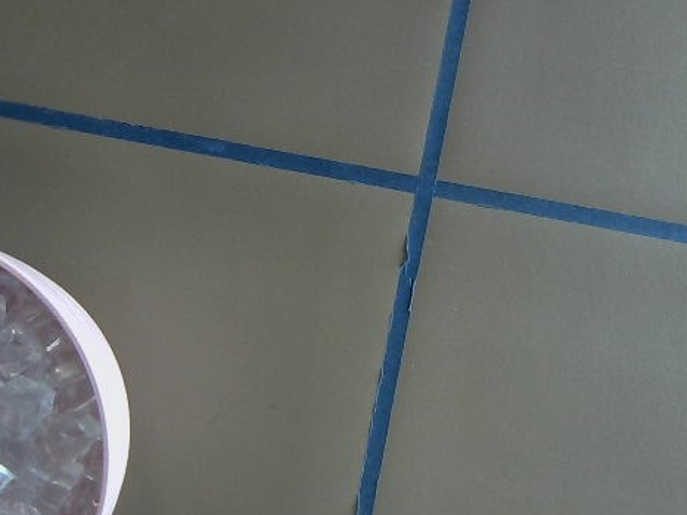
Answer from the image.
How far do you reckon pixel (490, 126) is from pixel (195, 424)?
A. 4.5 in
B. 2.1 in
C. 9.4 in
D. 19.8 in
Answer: C
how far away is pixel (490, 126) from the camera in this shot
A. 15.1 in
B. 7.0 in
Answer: A
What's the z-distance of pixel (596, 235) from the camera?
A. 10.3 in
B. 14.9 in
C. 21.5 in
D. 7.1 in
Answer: B
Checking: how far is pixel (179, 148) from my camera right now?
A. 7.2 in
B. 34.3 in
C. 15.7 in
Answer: C
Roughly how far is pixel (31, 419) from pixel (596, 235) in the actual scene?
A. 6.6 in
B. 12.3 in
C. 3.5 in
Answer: B
